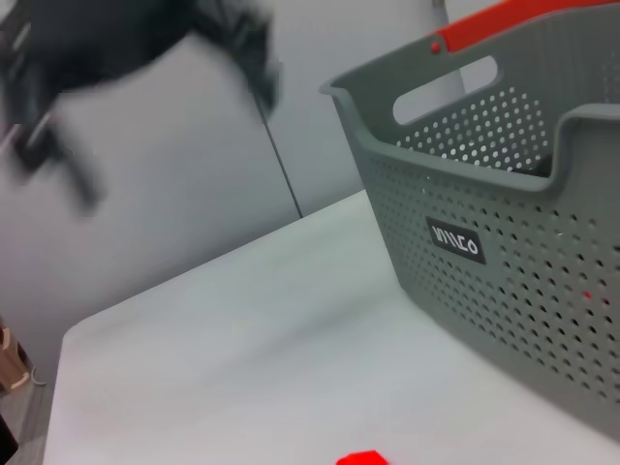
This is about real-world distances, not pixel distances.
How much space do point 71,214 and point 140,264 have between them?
0.11 m

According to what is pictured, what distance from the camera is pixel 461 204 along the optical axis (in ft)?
1.09

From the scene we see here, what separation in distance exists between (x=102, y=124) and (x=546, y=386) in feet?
1.89

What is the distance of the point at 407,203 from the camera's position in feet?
1.32

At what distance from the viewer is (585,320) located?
0.28m

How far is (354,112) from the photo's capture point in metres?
0.41

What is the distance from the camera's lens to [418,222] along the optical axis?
39.9cm

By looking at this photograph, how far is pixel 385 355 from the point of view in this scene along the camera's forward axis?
45.5 cm

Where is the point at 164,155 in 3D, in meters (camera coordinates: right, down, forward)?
(-0.190, -0.101, 0.740)

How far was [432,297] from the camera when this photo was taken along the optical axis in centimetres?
44.0

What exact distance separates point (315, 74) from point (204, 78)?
0.14 metres

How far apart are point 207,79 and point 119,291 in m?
0.30

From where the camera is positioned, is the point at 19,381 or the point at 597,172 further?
the point at 19,381

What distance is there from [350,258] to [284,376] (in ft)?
0.59

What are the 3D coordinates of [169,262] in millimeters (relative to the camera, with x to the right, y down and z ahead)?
(-195, 35, 781)

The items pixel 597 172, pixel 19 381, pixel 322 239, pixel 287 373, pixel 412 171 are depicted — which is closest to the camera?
pixel 597 172

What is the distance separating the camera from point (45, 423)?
2.04m

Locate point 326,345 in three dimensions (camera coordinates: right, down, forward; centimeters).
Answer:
(0.9, 9.2, 49.4)

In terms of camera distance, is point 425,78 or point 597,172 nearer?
point 597,172

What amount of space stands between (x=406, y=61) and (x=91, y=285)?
498 millimetres

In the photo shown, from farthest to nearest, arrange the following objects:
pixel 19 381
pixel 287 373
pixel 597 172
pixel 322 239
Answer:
1. pixel 19 381
2. pixel 322 239
3. pixel 287 373
4. pixel 597 172

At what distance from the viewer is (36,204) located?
716mm
